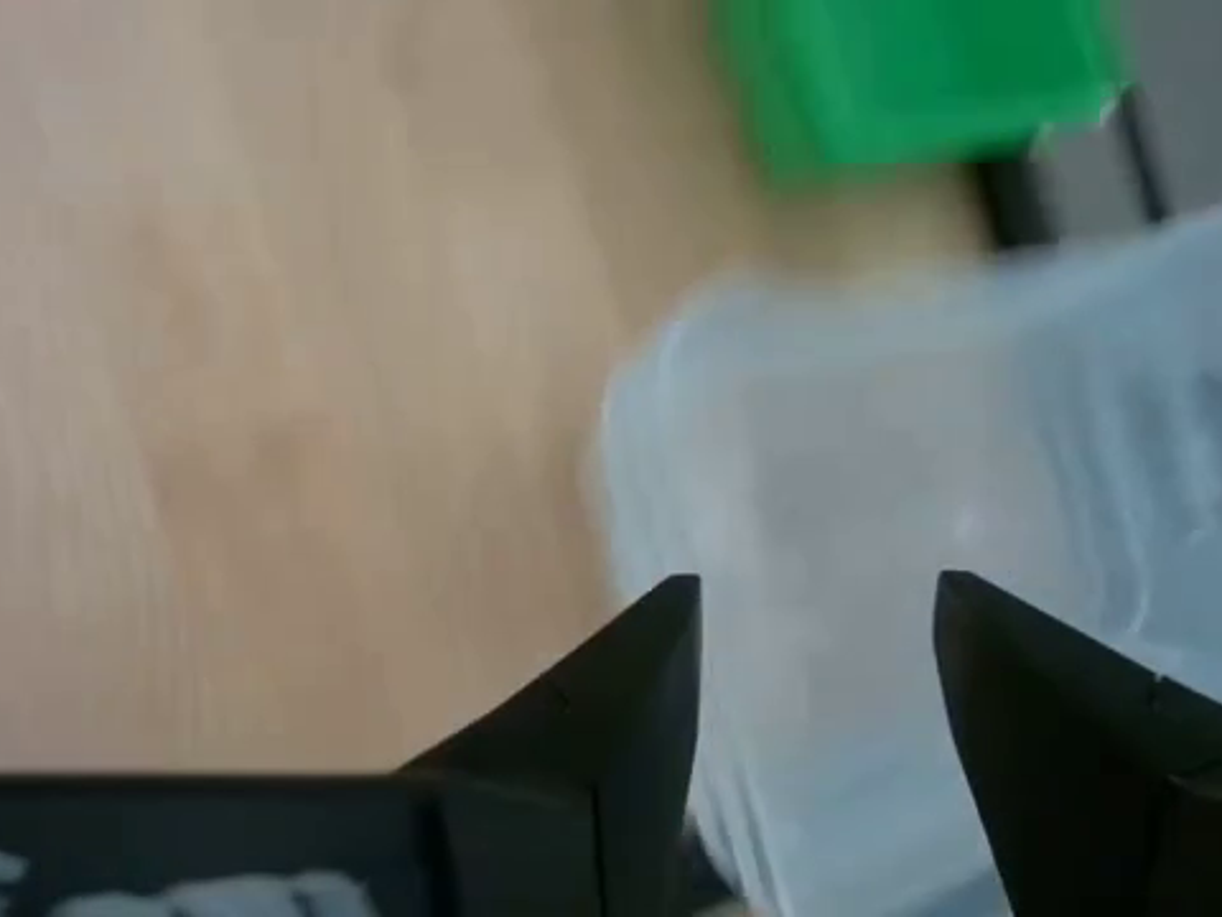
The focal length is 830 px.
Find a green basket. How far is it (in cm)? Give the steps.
Position in the image: (882, 80)
Endpoints: (742, 92), (1118, 92)
Span in pixels = 1118 - 742 = 376 px
True span: about 12.1 cm
Depth = focal length * true span / span in pixels = 830 * 12.1 / 376 = 26.7 cm
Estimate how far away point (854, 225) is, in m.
0.29
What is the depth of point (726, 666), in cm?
26.9
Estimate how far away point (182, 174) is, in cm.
22.1
